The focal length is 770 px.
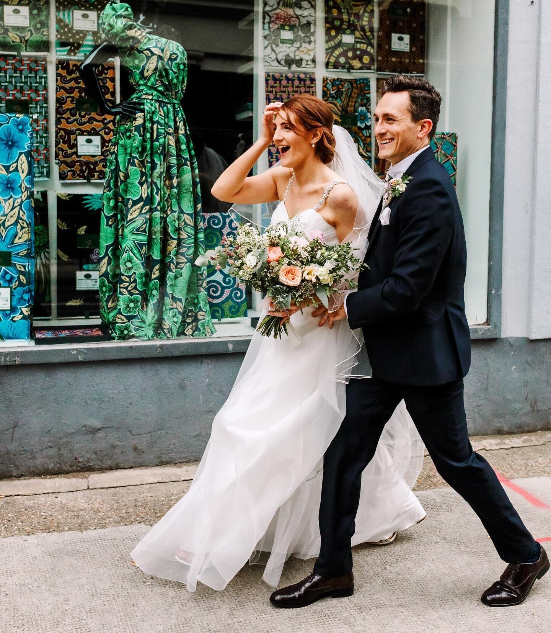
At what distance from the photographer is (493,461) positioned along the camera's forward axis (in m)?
4.99

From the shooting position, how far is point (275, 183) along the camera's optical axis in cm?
371

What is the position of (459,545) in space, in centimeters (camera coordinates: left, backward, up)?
(-89, -373, -111)

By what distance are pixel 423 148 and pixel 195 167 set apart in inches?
91.3

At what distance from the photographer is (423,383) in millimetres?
2965

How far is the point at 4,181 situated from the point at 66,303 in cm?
84

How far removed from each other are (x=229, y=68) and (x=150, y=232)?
1198 mm

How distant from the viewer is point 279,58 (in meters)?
5.23

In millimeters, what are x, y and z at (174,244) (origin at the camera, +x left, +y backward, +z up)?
(654, -5012, 469)

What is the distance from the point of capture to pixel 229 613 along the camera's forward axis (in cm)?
312

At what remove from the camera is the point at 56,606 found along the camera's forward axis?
3145 mm

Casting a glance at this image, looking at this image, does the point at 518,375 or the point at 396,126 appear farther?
the point at 518,375

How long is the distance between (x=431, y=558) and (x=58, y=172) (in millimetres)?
3204

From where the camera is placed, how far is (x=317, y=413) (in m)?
3.29

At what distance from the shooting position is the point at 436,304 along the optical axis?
2.97m

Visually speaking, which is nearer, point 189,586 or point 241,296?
point 189,586

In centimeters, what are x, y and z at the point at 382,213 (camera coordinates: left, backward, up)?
(-42, -304, 41)

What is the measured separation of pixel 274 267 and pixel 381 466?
1.14 m

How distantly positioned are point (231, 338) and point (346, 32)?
7.46ft

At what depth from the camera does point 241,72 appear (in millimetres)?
5105

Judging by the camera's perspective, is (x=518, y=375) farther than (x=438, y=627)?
Yes
